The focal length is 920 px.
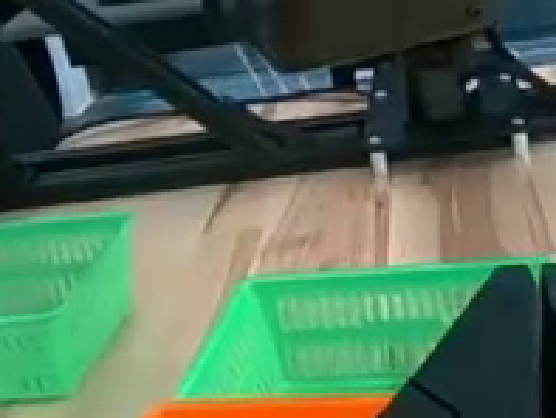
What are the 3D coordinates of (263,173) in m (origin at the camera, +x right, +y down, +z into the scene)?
(-0.007, -0.028, 0.715)

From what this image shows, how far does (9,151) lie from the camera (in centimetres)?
75.7

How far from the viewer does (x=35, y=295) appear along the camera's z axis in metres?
0.59

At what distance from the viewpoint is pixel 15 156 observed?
76.6 centimetres

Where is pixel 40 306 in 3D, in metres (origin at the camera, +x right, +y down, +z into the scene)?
(-0.136, 0.057, 0.586)

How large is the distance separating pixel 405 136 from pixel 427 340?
28.0 cm

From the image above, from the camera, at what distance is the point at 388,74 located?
734 millimetres

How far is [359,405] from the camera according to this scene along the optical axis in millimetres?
326

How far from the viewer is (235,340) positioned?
418 millimetres

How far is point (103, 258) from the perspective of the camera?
20.47 inches

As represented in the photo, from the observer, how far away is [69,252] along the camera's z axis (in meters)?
0.57

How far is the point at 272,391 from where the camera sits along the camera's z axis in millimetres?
436

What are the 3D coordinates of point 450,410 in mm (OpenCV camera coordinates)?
(13, 15, 68)
